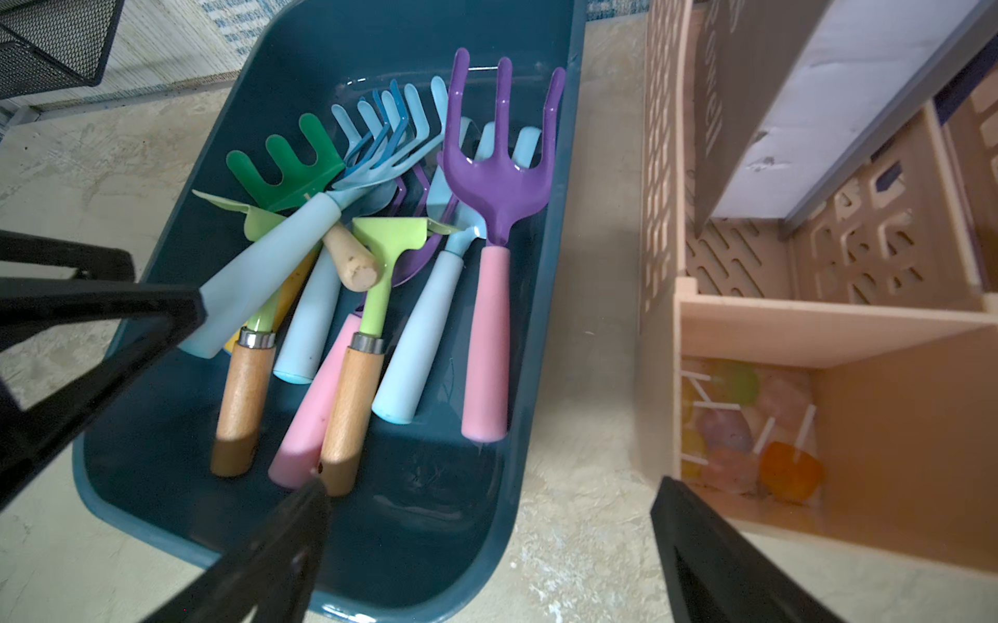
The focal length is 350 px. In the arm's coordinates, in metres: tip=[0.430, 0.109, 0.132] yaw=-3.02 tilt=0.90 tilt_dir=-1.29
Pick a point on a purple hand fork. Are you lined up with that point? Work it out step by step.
Purple hand fork: pixel (507, 191)
Where the gripper would land if lowered straight down: (517, 500)
Error right in the picture ≈ -0.007 m
Error up in the picture ≈ 0.166 m
Picture right, in the arm's axes = (cos(yaw), sin(yaw)) = (cos(-3.02), sin(-3.02)) = (-0.993, -0.121)
Picture up, in the arm's axes = (-sin(yaw), cos(yaw)) = (0.121, -0.993)
Move = error right · picture right + error up · picture up = -0.007 · (-0.993, -0.121) + 0.166 · (0.121, -0.993) = (0.027, -0.164) m
Goal = tip + move = (0.430, 0.109) + (0.027, -0.164) = (0.457, -0.055) m
Distance to move = √(0.027² + (-0.164)²) = 0.166 m
Lined up (within 0.02 m)? 0.166 ≥ 0.02, so no
